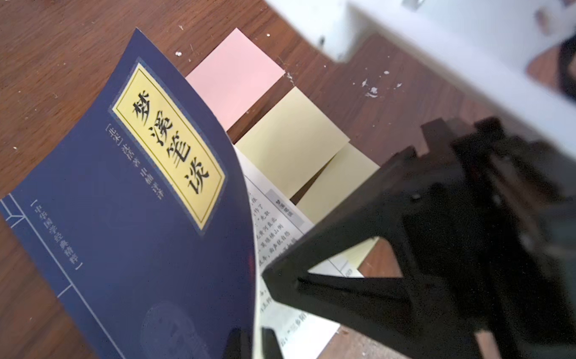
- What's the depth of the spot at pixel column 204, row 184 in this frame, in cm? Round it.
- Approx. 14cm
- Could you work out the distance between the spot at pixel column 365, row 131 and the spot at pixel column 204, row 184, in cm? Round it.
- Approx. 14cm
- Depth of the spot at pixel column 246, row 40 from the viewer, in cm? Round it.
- Approx. 23cm
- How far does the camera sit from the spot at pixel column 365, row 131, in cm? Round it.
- Approx. 23cm
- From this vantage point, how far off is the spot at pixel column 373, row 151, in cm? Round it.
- Approx. 22cm
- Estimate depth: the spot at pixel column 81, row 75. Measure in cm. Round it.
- Approx. 19cm
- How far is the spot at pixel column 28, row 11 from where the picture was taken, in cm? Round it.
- Approx. 20cm
